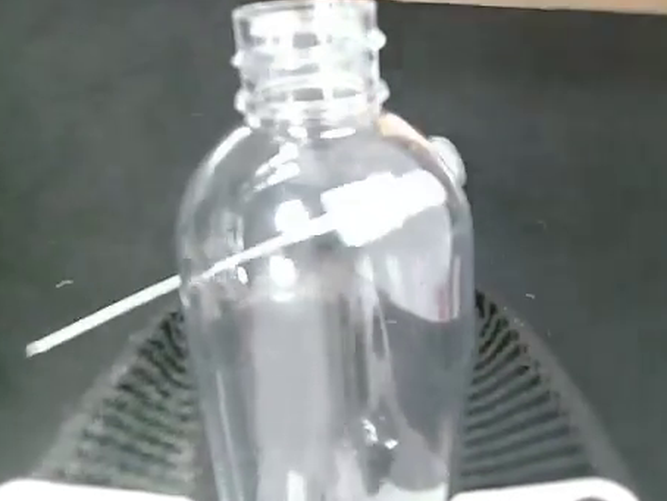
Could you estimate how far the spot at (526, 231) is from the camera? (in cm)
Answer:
22.0 cm.
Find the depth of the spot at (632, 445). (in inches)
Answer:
9.0 in.
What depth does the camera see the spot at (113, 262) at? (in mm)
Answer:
220 mm.
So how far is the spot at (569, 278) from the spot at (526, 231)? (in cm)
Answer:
2.2 cm.
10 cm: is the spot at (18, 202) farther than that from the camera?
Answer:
Yep.
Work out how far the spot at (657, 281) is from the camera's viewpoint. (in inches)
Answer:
8.8 in.
